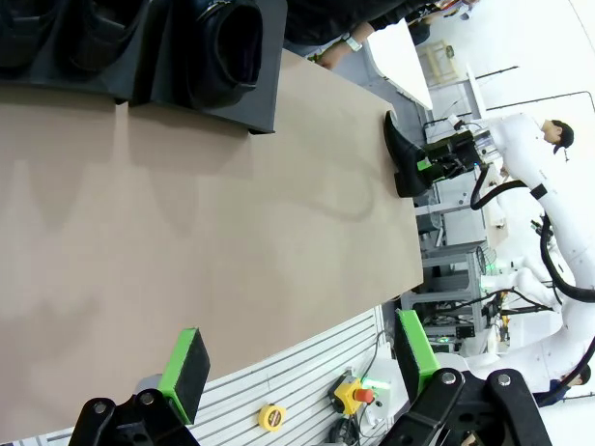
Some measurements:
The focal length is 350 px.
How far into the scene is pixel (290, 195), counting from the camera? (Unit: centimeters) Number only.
64.5
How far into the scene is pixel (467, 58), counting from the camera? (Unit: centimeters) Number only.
385.2
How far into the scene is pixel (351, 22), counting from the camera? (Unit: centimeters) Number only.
74.0
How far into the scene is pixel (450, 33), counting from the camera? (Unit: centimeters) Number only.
393.3
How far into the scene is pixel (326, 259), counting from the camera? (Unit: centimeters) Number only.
69.9
